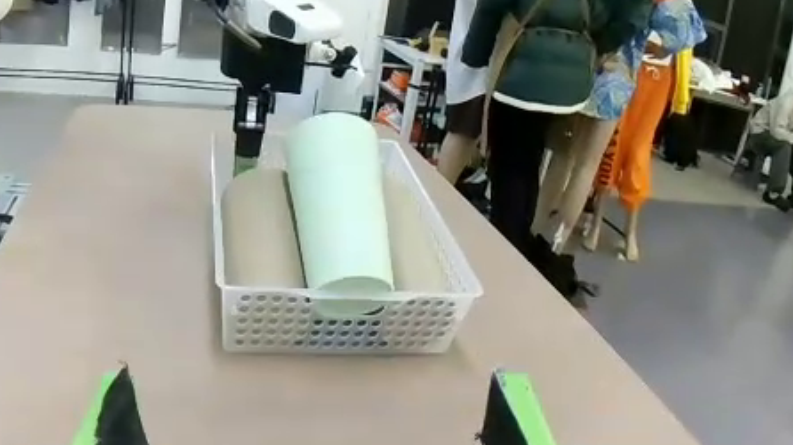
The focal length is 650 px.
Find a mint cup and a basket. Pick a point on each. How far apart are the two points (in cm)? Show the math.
Mint cup: pixel (338, 203), depth ≈ 50.8 cm
Basket: pixel (342, 315), depth ≈ 49.3 cm
Offset across the image ≈ 8.6 cm
Depth offset = 50.8 − 49.3 = 1.5 cm
Distance = √(offset across the image² + depth offset²) = √(8.6² + 1.5²) = 8.7 cm
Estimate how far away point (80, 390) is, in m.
0.43
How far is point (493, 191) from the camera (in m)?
2.24
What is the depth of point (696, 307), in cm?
254.8
